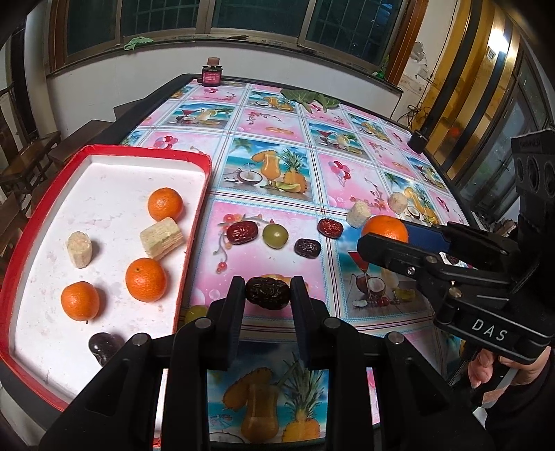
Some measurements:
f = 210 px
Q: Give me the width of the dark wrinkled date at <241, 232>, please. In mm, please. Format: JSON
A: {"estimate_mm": 21}
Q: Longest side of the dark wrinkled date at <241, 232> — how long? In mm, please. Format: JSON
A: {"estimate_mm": 32}
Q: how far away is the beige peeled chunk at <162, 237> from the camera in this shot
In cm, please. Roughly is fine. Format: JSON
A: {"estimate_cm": 17}
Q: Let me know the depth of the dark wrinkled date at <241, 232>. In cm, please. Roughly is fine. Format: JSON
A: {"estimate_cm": 20}
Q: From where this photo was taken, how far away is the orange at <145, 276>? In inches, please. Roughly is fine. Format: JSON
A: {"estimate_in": 5}
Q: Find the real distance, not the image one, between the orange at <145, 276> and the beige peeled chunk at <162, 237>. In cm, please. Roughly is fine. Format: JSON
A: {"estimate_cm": 4}
